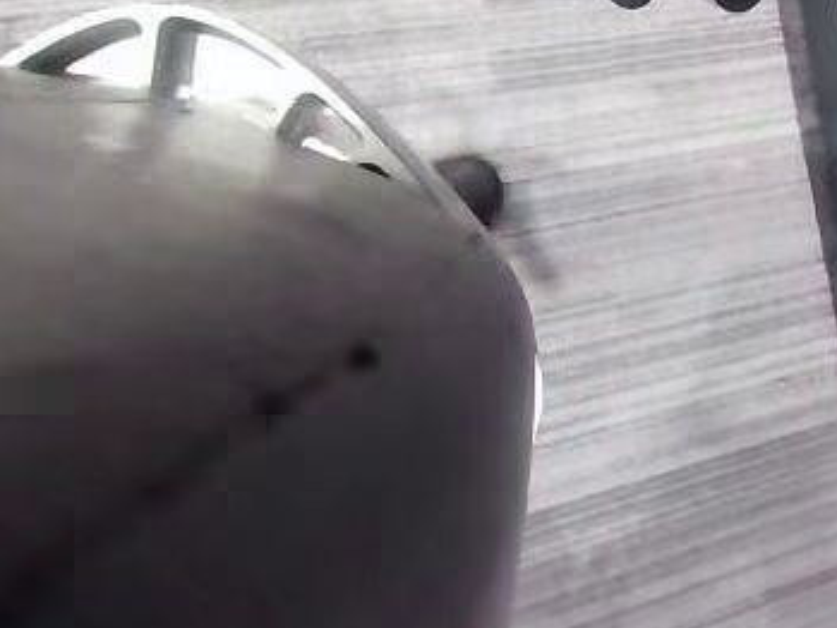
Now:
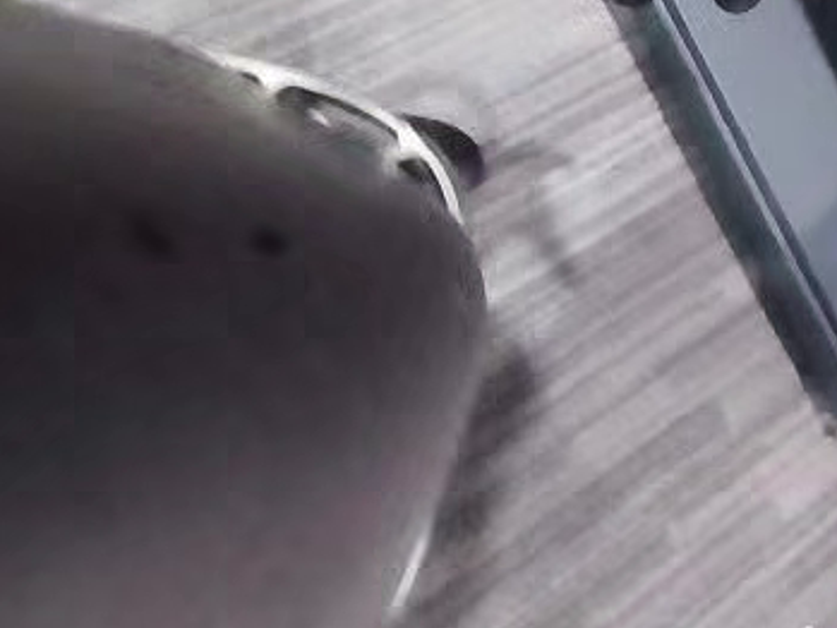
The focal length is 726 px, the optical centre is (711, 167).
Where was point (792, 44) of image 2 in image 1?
out of view
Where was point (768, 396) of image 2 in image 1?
out of view
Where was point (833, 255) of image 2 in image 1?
out of view
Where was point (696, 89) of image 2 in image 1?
out of view
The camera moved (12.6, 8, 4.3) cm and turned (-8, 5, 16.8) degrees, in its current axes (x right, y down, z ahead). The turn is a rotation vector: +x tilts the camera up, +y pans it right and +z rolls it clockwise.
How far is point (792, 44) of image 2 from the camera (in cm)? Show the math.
Same point in image 1: out of view, so can't triangulate
Estimated depth ≈ 53.0 cm
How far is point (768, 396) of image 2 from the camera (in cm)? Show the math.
Same point in image 1: out of view, so can't triangulate
Estimated depth ≈ 65.0 cm
